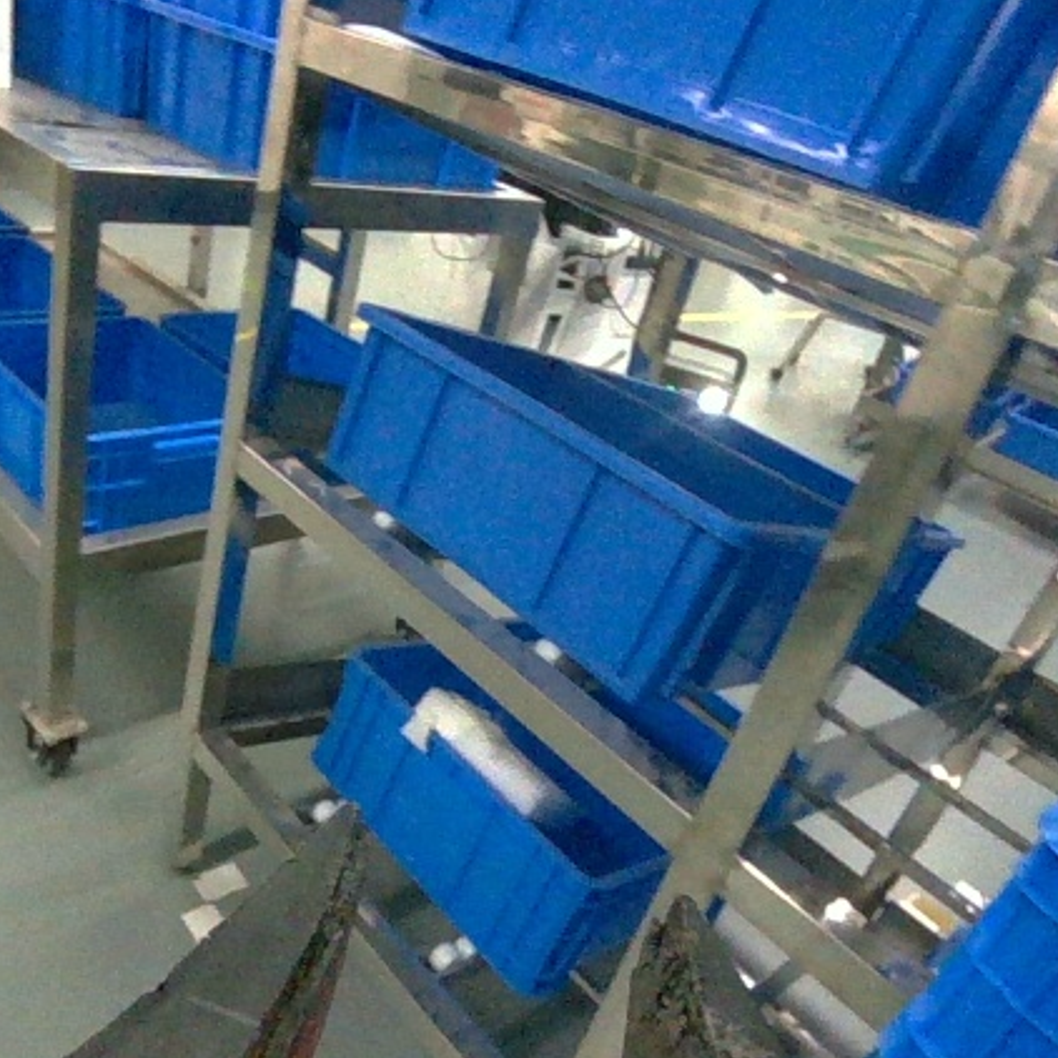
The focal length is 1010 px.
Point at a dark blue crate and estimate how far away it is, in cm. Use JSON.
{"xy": [555, 893], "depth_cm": 100.8}
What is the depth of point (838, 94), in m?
0.594
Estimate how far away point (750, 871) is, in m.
0.691
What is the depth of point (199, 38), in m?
1.343
